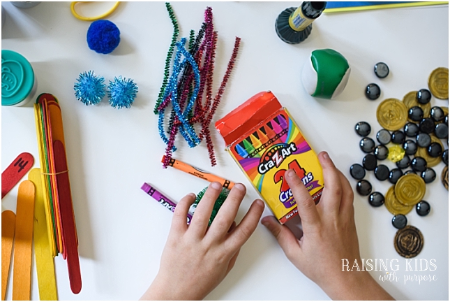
**Judging by the image, how wide do you think the cra-z-art crayon box near (271, 152) is?
Options: 2.7 in | 7.6 in | 1.7 in | 4.6 in**
2.7 in

**Bigger in real life: the sparkly pipe cleaner near (191, 87) or the cra-z-art crayon box near (271, 152)?
Options: the cra-z-art crayon box | the sparkly pipe cleaner**
the sparkly pipe cleaner

**How long is the colored craft stick near (68, 217) in reality?
Options: 2.8 in | 6.0 in | 1.3 in**
6.0 in

**What is the maximum extent of the yellow craft stick near (44, 180)?
Options: 5.9 in | 2.8 in**
5.9 in

